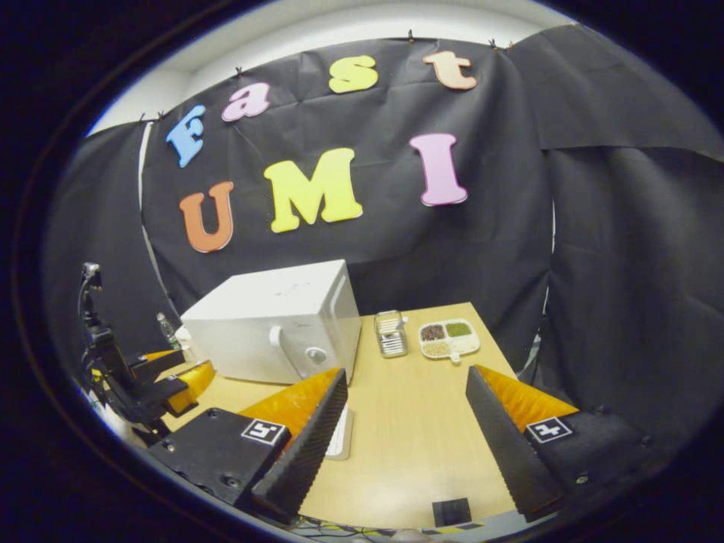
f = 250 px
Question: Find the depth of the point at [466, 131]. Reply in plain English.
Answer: From the viewpoint of this photo, the point at [466, 131] is 0.694 m away.

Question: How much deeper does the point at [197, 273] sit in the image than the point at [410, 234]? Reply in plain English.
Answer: The difference in camera distance, the point at [197, 273] minus the point at [410, 234], is 0.131 m.

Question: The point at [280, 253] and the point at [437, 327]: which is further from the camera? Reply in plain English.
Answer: Between the point at [280, 253] and the point at [437, 327], the more distant from the lens is the point at [280, 253].

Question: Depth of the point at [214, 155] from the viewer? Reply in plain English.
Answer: The camera sees the point at [214, 155] at a depth of 0.805 m.

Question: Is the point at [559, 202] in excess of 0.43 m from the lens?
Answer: yes

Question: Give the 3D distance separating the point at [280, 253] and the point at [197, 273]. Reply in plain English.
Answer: Taking depth into account, the point at [280, 253] and the point at [197, 273] are 0.486 m apart.

